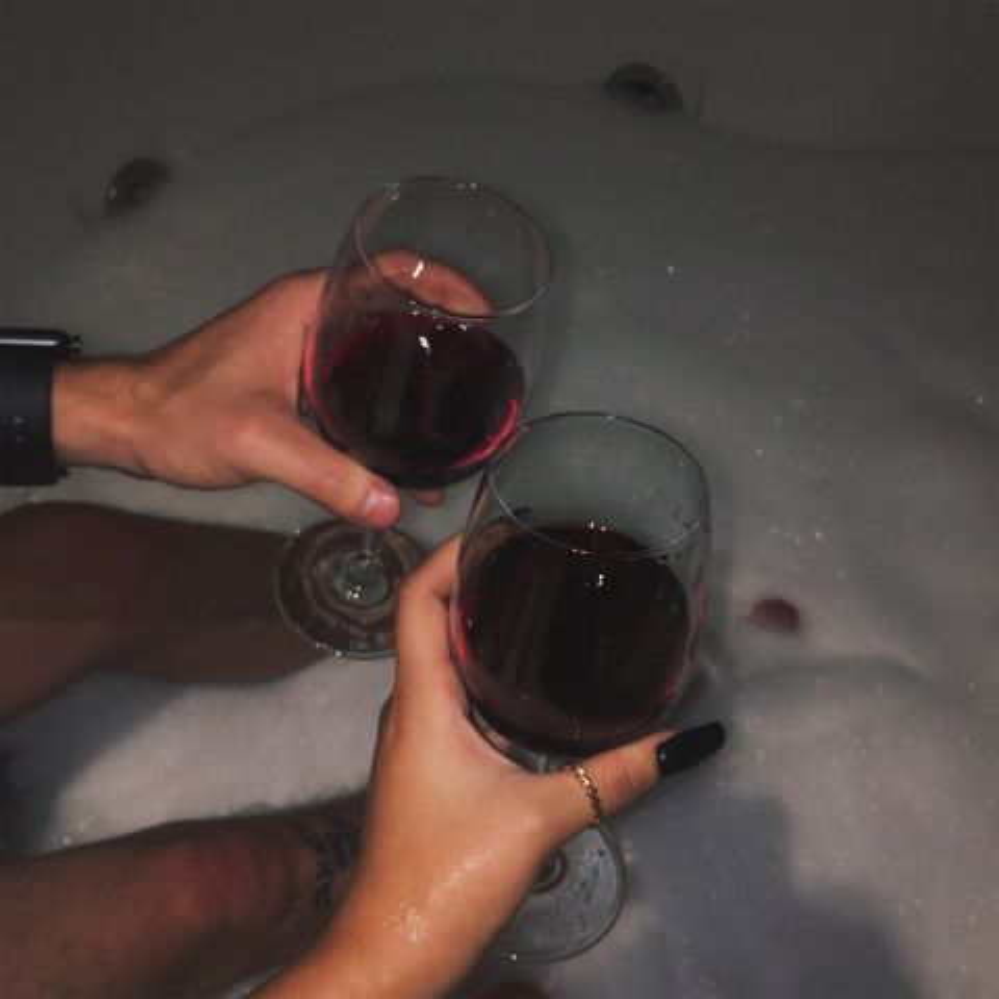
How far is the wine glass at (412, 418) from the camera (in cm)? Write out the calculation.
Endpoints: (458, 179), (361, 659)
Real size: about 24.8 cm
Size in pixels = sqrt((458 - 361)^2 + (659 - 179)^2) = 490 px
Focal length: about 1240 px
Distance from the camera = focal length * real size / size in pixels = 1240 * 24.8 / 490 = 62.8 cm
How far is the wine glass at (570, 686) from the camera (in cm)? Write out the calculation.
Endpoints: (604, 411), (529, 962)
Real size: about 24.5 cm
Size in pixels = sqrt((604 - 529)^2 + (962 - 411)^2) = 556 px
Distance from the camera = focal length * real size / size in pixels = 1240 * 24.5 / 556 = 54.6 cm
